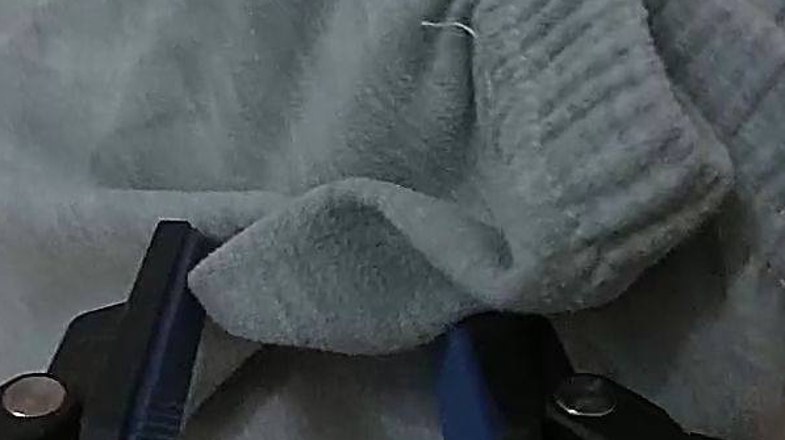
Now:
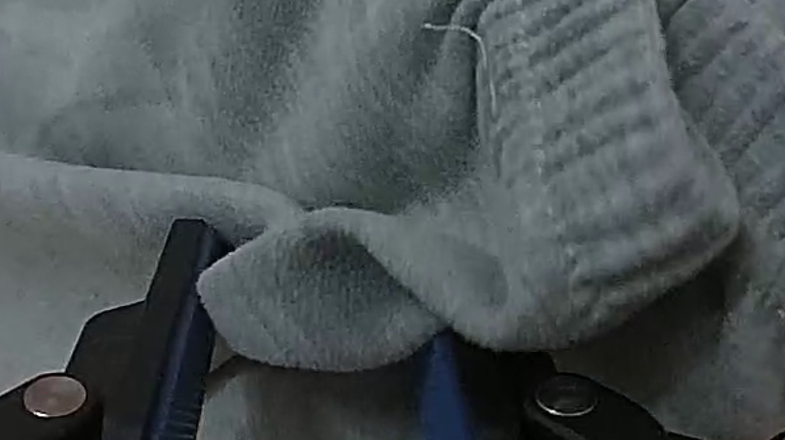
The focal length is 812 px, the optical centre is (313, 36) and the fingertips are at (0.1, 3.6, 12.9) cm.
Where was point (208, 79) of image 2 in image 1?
[232, 97]
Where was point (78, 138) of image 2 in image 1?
[123, 164]
